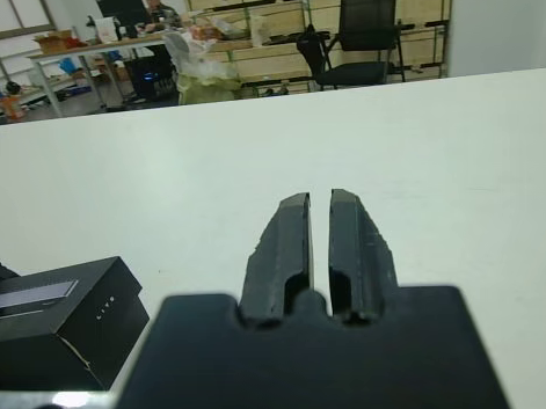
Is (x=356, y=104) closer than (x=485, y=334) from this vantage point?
No

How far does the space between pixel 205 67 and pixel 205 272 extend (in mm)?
2560

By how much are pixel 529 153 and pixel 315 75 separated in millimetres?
2268

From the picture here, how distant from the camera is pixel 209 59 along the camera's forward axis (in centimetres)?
263.0

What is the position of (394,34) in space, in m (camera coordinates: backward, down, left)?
(-2.199, -1.121, -0.797)

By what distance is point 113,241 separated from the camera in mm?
305

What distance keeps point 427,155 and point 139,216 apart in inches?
11.32

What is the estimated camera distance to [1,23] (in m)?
4.454

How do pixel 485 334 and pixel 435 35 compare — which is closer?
pixel 485 334

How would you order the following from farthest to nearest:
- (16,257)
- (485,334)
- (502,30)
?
(502,30) → (16,257) → (485,334)

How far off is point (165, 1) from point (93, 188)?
4301 millimetres

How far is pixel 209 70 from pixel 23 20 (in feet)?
11.828

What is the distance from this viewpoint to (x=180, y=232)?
0.981ft

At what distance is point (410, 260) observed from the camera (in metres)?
0.216

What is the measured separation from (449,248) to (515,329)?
6.8 cm

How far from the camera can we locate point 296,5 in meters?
2.673

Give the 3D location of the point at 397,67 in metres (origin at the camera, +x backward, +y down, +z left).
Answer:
(-2.421, -0.994, -0.896)

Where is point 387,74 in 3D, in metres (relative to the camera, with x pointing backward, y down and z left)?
(-2.411, -0.936, -0.823)

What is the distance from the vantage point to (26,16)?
4679 mm

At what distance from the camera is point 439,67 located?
8.297 ft

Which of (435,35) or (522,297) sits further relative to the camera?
(435,35)

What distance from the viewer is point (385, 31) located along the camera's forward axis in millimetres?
2215

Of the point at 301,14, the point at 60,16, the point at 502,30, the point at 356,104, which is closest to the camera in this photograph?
the point at 356,104
